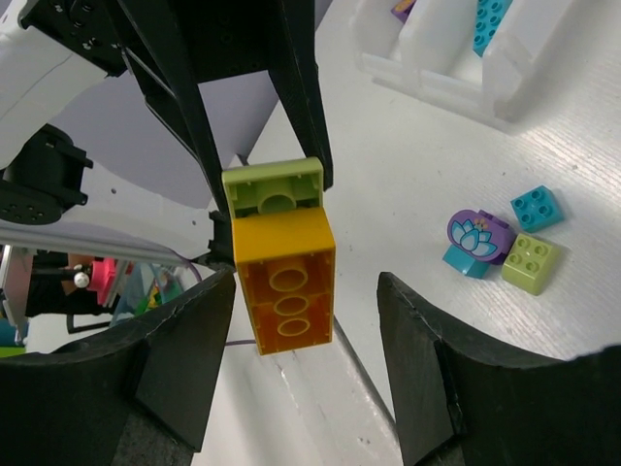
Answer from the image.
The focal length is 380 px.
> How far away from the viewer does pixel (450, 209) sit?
About 42.7 centimeters
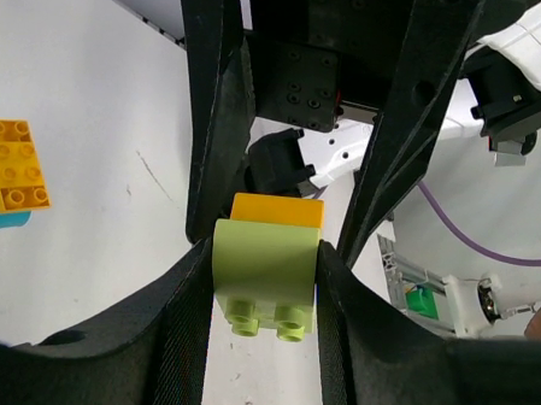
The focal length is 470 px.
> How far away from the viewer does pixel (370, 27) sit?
About 17.2 centimeters
